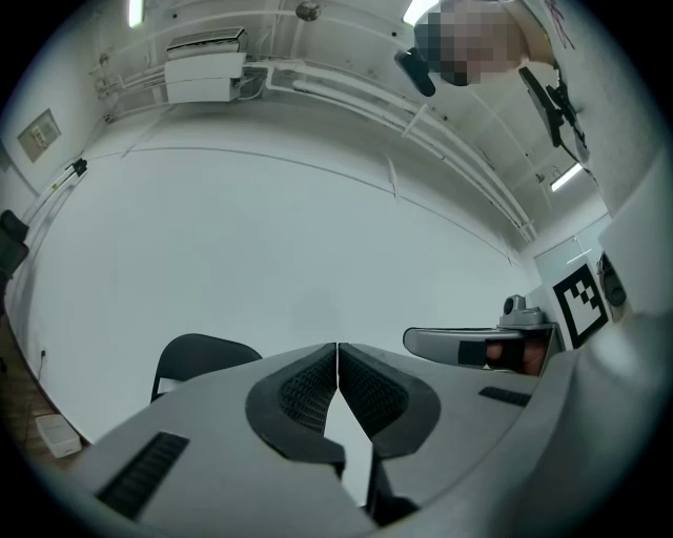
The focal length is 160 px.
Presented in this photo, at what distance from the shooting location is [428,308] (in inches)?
35.94

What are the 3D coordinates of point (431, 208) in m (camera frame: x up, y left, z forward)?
(0.588, -0.968, 1.416)

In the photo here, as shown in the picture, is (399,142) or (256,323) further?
(399,142)

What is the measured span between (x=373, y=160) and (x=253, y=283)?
1.582 metres

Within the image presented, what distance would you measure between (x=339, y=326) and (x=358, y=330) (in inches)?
3.86

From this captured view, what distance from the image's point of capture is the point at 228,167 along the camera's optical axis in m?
0.871

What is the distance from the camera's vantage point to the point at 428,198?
149.1 cm

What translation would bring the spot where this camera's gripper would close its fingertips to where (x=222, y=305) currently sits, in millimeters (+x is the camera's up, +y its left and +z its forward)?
(-111, 489, 467)

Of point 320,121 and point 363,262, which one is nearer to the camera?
point 363,262

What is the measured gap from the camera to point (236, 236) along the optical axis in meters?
0.713

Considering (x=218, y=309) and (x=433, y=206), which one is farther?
(x=433, y=206)

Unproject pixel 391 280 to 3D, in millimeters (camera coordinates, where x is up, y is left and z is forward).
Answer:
(-81, -328, 907)

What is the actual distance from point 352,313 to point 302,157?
122.4 centimetres

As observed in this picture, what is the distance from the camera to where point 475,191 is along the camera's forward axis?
2329 millimetres

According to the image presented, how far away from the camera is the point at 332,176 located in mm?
1124

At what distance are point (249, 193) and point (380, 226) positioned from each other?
870 mm

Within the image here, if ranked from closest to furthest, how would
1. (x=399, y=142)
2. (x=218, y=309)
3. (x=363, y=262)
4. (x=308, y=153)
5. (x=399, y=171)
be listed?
1. (x=218, y=309)
2. (x=363, y=262)
3. (x=308, y=153)
4. (x=399, y=171)
5. (x=399, y=142)

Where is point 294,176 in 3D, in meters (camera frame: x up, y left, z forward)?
(0.637, 0.290, 1.008)

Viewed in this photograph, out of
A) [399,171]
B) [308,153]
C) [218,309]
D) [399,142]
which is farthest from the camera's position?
[399,142]

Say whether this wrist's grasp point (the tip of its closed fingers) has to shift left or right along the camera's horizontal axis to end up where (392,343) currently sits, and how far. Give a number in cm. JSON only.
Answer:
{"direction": "right", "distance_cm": 28.4}

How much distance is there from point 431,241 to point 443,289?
1.382ft

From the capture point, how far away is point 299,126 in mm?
1322

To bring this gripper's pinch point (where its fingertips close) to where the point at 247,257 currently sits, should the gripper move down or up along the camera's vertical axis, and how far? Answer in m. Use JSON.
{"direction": "up", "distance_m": 0.093}

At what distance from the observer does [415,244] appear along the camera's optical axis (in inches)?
43.86

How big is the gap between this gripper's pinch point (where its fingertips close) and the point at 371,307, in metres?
0.727

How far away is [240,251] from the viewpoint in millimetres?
693

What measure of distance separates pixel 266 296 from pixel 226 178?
83.9 cm
